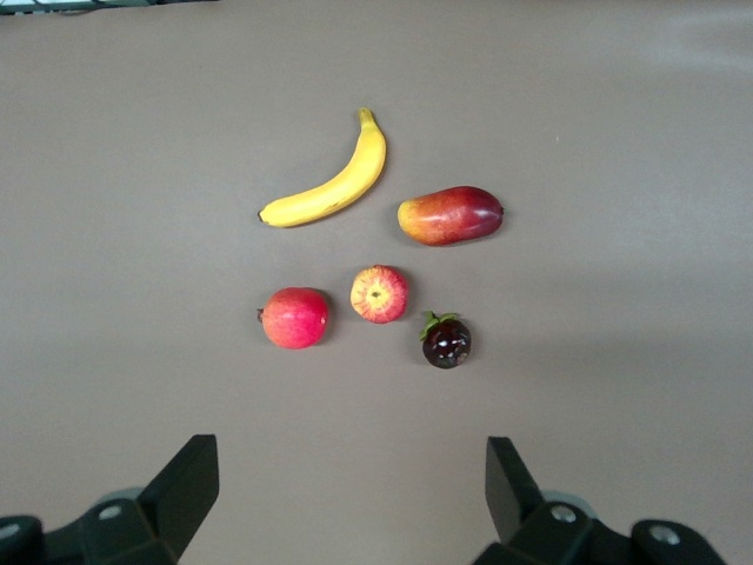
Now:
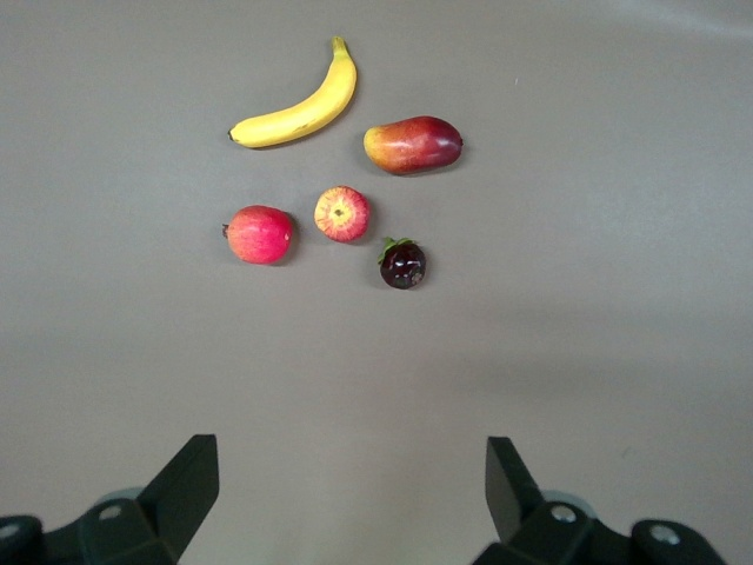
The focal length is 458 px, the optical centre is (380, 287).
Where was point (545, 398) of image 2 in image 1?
[611, 476]
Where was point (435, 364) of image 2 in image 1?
[487, 442]
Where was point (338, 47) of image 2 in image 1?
[365, 119]
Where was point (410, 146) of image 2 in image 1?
[447, 220]
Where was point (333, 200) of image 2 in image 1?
[369, 283]
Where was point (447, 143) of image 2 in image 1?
[486, 213]
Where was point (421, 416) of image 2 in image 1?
[475, 498]
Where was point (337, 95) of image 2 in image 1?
[367, 170]
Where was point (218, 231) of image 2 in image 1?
[252, 315]
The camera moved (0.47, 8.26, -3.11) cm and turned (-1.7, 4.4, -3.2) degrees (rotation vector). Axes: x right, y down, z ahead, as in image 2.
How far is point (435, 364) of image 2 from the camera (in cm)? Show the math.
In image 1: (487, 442)
Lens distortion: small
With the camera's turn undone = (487, 442) rotated by (1.7, -4.4, 3.2) degrees = (441, 430)
Parallax in y = 430 - 364 = 66 px
Pixels from centre = 430 - 287 = 143 px
Depth = (focal length · move down - pixels from centre · move ahead) / parallax = (458 · 8.26 - 143 · (-3.11)) / 66 = (3783.08 - (-444.73)) / 66 = 4227.81 / 66 = 64.1 cm
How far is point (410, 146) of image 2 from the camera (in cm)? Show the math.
In image 1: (447, 220)
Lens distortion: small
With the camera's turn undone = (447, 220) rotated by (1.7, -4.4, 3.2) degrees = (416, 210)
Parallax in y = 210 - 146 = 64 px
Pixels from centre = 210 - 287 = -77 px
Depth = (focal length · move down - pixels from centre · move ahead) / parallax = (458 · 8.26 - (-77) · (-3.11)) / 64 = (3783.08 - 239.47) / 64 = 3543.61 / 64 = 55.4 cm
